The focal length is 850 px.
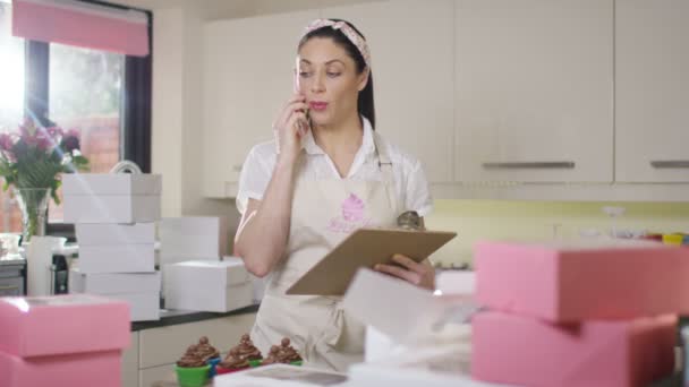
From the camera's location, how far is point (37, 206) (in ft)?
10.4

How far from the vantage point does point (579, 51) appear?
3.03 meters

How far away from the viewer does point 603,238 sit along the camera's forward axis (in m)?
1.14

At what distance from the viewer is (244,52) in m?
3.76

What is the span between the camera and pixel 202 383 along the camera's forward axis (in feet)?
4.75

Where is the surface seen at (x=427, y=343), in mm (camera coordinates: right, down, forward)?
(108, 195, 1109)

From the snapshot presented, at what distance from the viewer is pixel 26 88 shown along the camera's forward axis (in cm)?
344

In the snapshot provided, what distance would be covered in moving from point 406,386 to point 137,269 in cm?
203

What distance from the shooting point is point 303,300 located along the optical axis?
2195mm

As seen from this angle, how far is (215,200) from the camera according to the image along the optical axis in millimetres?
3945

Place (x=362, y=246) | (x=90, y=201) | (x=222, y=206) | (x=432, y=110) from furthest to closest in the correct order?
1. (x=222, y=206)
2. (x=432, y=110)
3. (x=90, y=201)
4. (x=362, y=246)

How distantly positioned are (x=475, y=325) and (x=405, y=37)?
8.13 feet

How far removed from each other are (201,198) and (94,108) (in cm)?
61

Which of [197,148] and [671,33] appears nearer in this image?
[671,33]

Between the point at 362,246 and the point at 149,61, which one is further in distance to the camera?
the point at 149,61

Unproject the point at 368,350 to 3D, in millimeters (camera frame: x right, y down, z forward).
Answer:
(32, 208, 1134)

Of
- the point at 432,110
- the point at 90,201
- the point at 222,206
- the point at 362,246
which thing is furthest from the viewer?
the point at 222,206

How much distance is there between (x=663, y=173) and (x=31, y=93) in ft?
7.97

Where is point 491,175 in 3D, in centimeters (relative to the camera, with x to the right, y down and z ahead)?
(55, -7, 318)

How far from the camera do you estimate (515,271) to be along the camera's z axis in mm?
972

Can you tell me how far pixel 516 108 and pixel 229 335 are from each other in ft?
4.44

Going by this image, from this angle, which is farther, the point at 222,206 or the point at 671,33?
the point at 222,206

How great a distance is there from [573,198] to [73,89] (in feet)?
6.93
